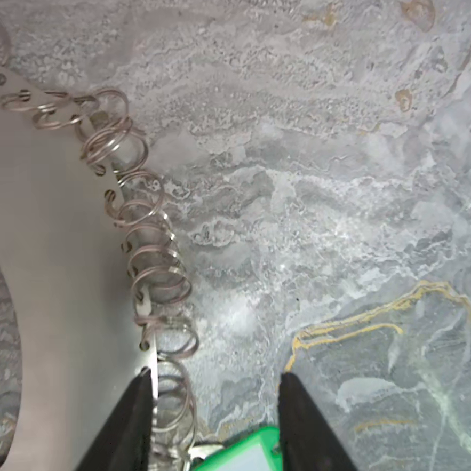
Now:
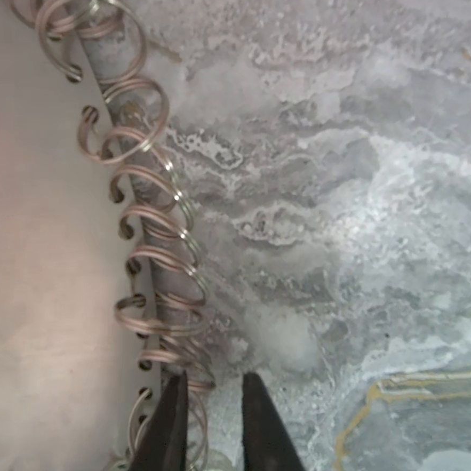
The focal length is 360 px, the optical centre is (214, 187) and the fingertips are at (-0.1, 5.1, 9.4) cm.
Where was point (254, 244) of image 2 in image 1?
[203, 248]
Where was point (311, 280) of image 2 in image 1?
[243, 267]
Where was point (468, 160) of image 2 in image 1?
[324, 178]
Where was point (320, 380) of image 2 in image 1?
[259, 341]
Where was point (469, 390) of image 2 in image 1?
[356, 330]
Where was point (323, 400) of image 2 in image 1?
[263, 356]
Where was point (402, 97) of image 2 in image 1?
[280, 145]
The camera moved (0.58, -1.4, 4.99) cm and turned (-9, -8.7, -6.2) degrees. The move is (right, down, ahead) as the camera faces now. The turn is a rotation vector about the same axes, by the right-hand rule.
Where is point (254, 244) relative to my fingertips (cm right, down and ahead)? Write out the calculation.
Match in image 1: (203, 248)
Lens distortion: small
Corrected for the turn = (203, 248) rotated by (9, 8.7, 6.2) degrees = (254, 192)
Disparity in y = 192 - 244 = -52 px
Pixels from centre = 192 - 187 = 5 px
Depth = (focal length * move down - pixels from centre * move ahead) / disparity = (360 * (-1.4) - 5 * 4.99) / (-52) = (-504 - 24.95) / (-52) = -528.95 / (-52) = 10.2 cm
Right of the camera = (x - centre x) * depth / focal length = (254 - 214) * 10.2 / 360 = 1.1 cm
Down from the camera = (y - centre y) * depth / focal length = (244 - 187) * 10.2 / 360 = 1.6 cm
From the fingertips = (right, down, depth) - fingertips = (1.1, 1.6, 10.2) - (-0.1, 5.1, 9.4) = (1.2, -3.5, 0.8) cm
Would the fingertips close on that exact spot? no
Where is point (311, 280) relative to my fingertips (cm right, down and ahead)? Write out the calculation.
Match in image 1: (243, 267)
Lens distortion: small
Corrected for the turn = (243, 267) rotated by (9, 8.7, 6.2) degrees = (292, 216)
Disparity in y = 216 - 280 = -64 px
Pixels from centre = 216 - 187 = 29 px
Depth = (focal length * move down - pixels from centre * move ahead) / disparity = (360 * (-1.4) - 29 * 4.99) / (-64) = (-504 - 144.71) / (-64) = -648.71 / (-64) = 10.1 cm
Right of the camera ≈ 2.7 cm
Down from the camera ≈ 2.4 cm
From the fingertips = (right, down, depth) - fingertips = (2.7, 2.4, 10.1) - (-0.1, 5.1, 9.4) = (2.8, -2.7, 0.7) cm
Would the fingertips close on that exact spot? no
